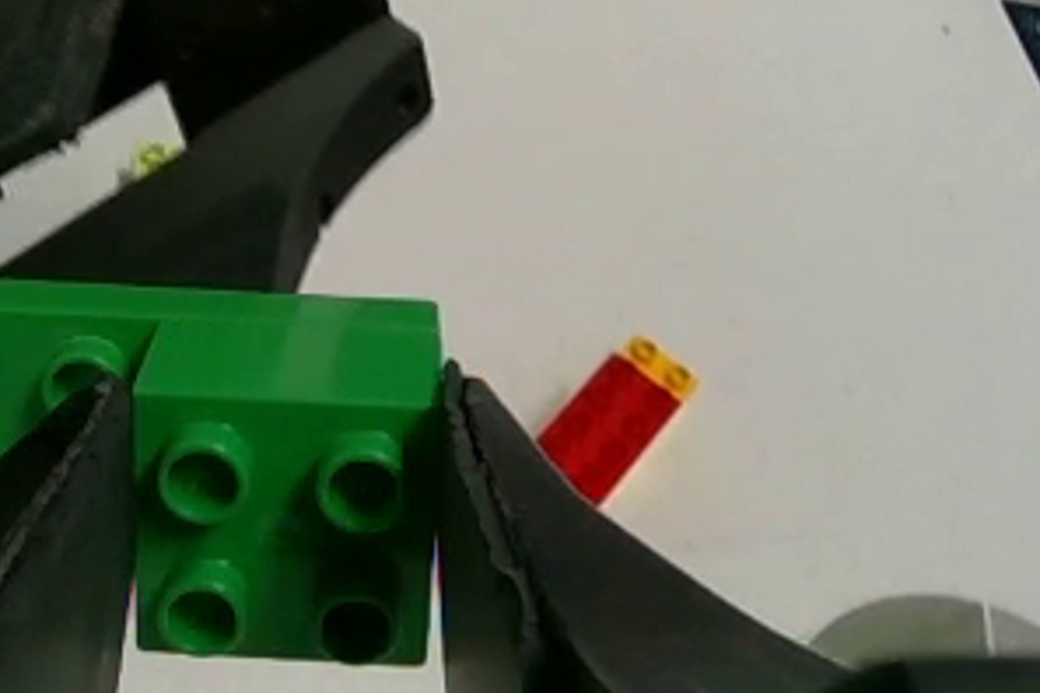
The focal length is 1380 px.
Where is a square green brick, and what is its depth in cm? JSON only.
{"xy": [288, 428], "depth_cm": 13.6}
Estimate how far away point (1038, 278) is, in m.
0.657
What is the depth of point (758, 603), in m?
0.505
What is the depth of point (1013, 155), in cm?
71.1
